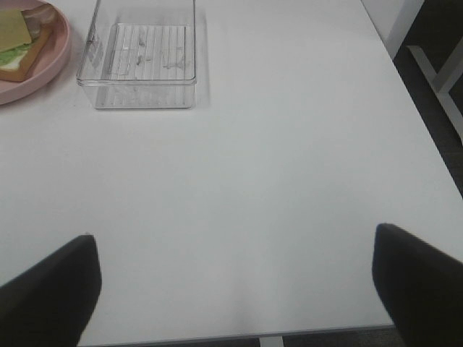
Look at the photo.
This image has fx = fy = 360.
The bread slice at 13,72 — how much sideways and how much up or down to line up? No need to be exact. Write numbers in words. left: ten inches and up: one inch
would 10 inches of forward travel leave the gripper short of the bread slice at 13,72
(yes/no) yes
